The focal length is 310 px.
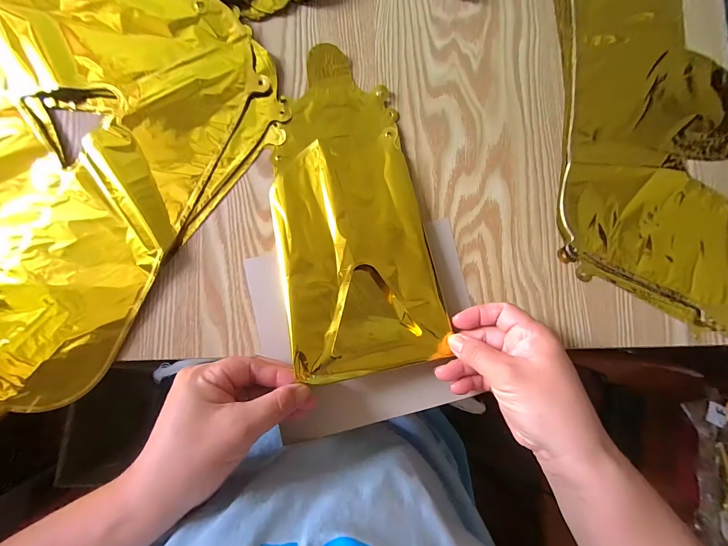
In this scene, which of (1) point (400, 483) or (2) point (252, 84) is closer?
(1) point (400, 483)

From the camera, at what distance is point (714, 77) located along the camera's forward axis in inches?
13.63

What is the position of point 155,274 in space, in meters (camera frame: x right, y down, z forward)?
(-0.176, 0.001, 0.266)

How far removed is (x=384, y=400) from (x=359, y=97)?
28.5cm

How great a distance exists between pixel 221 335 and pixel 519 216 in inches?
11.80

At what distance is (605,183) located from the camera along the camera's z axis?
31.9cm

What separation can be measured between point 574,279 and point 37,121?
509 mm

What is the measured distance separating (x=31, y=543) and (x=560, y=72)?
0.56 meters

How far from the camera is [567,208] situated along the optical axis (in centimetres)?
31.1

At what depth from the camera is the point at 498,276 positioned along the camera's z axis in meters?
0.30

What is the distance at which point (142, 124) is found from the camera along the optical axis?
0.904 feet

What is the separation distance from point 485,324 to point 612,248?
163mm

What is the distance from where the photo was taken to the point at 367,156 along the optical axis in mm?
296

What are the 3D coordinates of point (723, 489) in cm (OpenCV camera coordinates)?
(63.1, 38.0, 55.0)

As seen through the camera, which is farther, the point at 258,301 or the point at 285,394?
the point at 258,301

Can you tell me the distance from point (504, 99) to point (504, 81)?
2.0cm

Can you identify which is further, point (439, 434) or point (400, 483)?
point (439, 434)

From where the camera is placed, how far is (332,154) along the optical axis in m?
0.29

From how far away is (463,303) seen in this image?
0.29 meters

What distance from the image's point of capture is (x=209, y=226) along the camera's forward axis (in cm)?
28.0

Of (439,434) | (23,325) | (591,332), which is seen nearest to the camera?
(23,325)

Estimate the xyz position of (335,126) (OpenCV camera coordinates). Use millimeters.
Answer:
(-27, -140, 298)

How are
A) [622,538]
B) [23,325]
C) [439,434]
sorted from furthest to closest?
[439,434]
[23,325]
[622,538]
